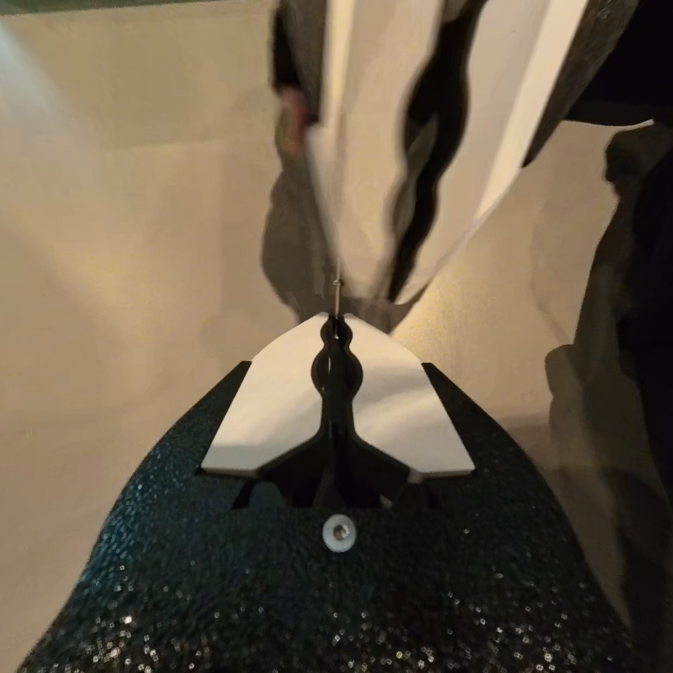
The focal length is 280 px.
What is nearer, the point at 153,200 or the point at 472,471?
the point at 472,471

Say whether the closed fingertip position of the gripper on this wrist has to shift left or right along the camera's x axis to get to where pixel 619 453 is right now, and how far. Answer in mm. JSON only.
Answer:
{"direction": "right", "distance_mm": 140}

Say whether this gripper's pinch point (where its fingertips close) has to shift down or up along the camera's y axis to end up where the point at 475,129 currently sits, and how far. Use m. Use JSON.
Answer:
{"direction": "up", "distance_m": 0.049}

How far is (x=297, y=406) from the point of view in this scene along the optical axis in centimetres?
7.9

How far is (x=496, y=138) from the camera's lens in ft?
0.266

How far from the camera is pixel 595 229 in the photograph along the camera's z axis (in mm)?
161

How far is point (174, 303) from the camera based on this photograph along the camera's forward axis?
0.148 metres

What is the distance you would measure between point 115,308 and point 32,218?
0.072 metres

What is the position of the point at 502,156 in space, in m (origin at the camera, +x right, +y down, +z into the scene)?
(0.049, -0.053, 0.083)

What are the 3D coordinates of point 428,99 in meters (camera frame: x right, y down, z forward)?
(0.031, -0.079, 0.094)

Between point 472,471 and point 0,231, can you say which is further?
point 0,231

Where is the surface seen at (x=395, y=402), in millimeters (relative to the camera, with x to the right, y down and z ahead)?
(17, 19, 81)

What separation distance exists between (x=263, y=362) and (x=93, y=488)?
0.371ft

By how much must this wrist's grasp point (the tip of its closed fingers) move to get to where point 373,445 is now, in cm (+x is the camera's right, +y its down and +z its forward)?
(0.9, 3.6, -7.5)

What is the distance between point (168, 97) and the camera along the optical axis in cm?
17.0

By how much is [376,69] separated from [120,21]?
0.224 meters

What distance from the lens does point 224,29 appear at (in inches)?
7.07

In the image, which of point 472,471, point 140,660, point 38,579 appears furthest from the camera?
point 38,579

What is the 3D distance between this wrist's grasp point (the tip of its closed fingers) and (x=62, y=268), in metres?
0.148

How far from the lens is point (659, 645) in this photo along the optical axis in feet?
0.409

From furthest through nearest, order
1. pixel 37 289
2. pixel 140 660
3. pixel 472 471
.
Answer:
pixel 37 289 > pixel 472 471 > pixel 140 660

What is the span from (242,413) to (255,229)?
0.377ft

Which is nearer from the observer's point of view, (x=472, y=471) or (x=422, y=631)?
(x=422, y=631)

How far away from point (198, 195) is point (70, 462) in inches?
5.86

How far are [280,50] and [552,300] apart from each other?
0.165m

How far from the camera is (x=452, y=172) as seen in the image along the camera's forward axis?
84 mm

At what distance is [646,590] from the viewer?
0.422 feet
